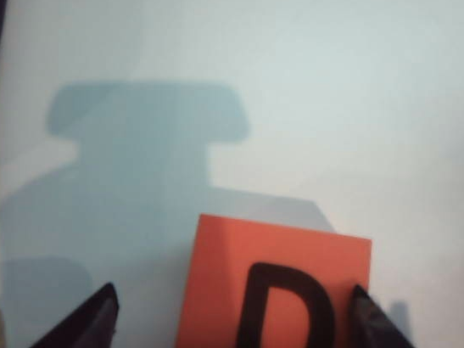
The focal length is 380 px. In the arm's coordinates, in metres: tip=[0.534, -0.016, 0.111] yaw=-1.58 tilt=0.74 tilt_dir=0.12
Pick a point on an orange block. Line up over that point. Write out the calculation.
Orange block: pixel (308, 271)
Spot straight below the gripper: (239, 293)
Error right in the image ≈ 0.019 m
Error up in the image ≈ 0.006 m
Image right, in the arm's axes = (cos(yaw), sin(yaw)) = (cos(-1.58), sin(-1.58)) = (-0.009, -1.000)
Image up, in the arm's axes = (-sin(yaw), cos(yaw)) = (1.000, -0.009)
Move = error right · image right + error up · image up = 0.019 · (-0.009, -1.000) + 0.006 · (1.000, -0.009) = (0.006, -0.019) m
Goal = tip + move = (0.534, -0.016) + (0.006, -0.019) = (0.540, -0.035) m
Distance to move = √(0.006² + (-0.019)²) = 0.01992 m
Lined up before moving (within 0.02 m)? 0.01992 < 0.02, so yes
